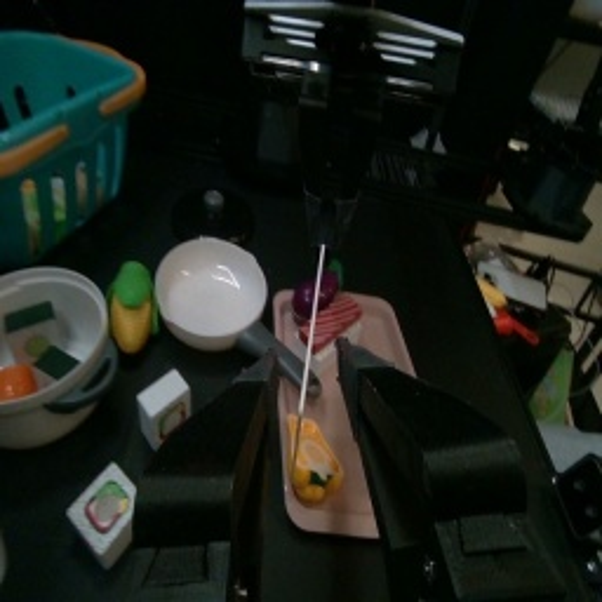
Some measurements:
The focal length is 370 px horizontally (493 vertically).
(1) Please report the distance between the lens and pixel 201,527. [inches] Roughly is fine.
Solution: 3 inches
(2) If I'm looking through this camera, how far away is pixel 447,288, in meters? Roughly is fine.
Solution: 0.50 meters
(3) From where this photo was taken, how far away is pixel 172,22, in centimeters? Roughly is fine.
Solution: 65 centimeters
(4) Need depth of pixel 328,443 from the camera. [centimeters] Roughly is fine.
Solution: 33 centimeters
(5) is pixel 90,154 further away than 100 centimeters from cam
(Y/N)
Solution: N
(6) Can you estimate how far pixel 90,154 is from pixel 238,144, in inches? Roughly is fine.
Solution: 9 inches
